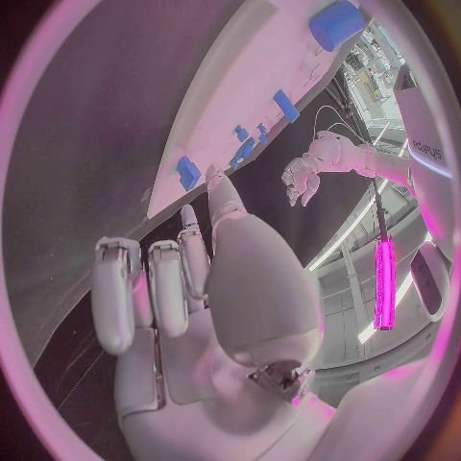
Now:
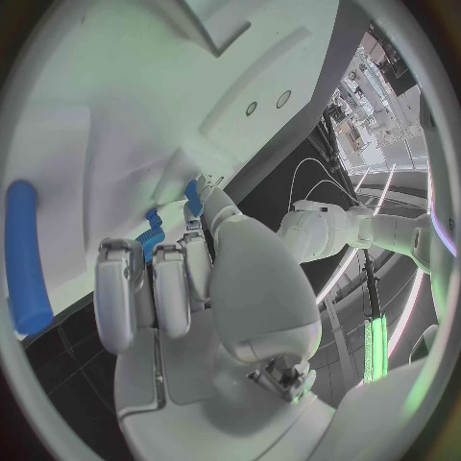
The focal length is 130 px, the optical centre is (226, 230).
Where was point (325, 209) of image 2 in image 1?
[338, 138]
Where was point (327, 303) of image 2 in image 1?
[345, 250]
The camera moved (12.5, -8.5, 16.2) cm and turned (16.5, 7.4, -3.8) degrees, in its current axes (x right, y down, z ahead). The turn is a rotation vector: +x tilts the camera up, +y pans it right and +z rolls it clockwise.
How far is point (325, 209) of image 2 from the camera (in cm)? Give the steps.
In image 1: (338, 138)
Lens distortion: too large to triangulate
Estimated depth ≈ 22.1 cm
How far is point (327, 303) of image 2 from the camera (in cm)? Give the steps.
In image 1: (345, 250)
Lens distortion: too large to triangulate
Estimated depth ≈ 212.8 cm
